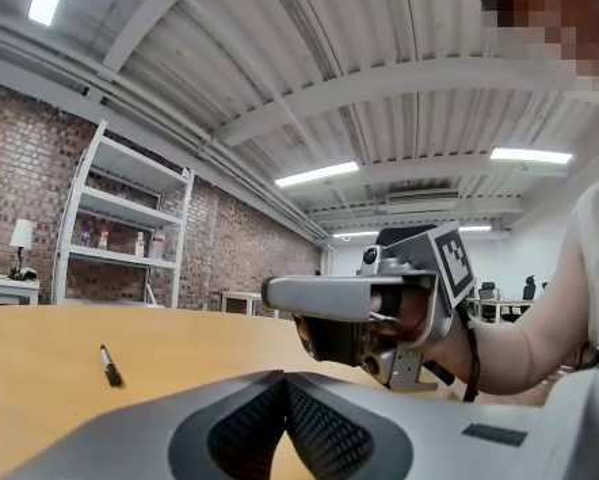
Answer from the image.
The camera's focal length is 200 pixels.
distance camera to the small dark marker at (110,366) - 149 millimeters
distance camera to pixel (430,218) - 4642 millimeters
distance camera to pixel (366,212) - 4717 millimeters
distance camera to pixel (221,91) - 1958 millimeters
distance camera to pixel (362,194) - 4356 millimeters
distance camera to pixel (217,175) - 2850 millimeters
